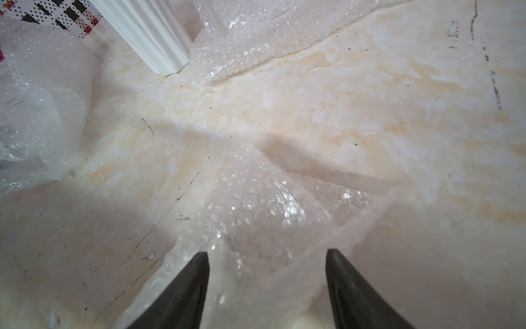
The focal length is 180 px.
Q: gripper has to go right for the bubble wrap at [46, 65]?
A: no
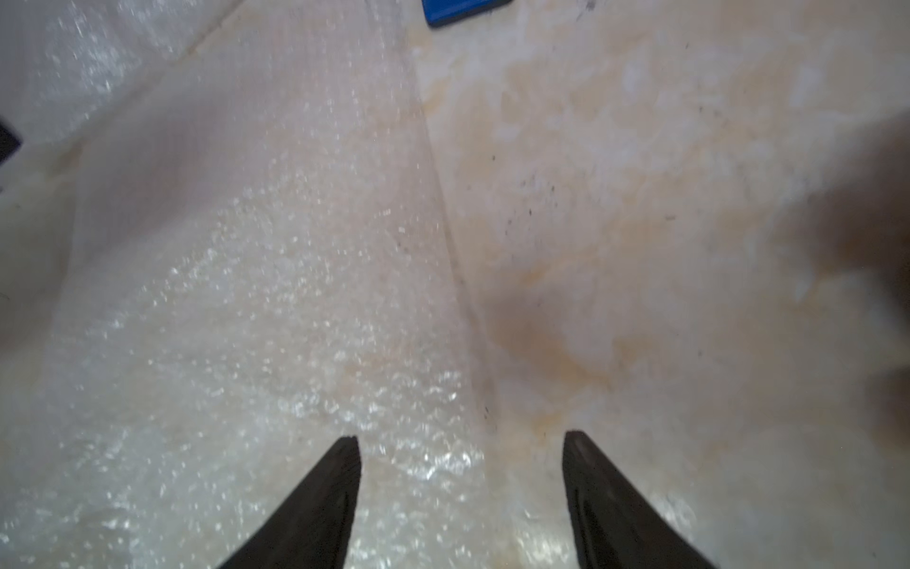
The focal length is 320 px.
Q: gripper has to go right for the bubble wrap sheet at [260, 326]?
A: no
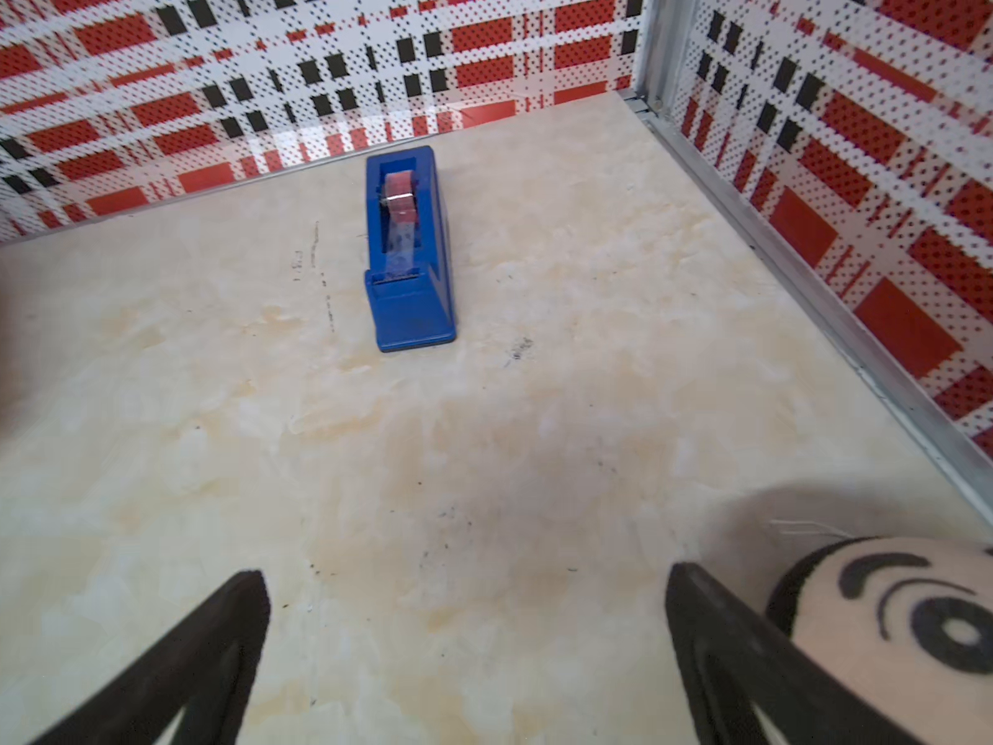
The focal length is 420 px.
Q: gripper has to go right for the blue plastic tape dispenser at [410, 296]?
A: no
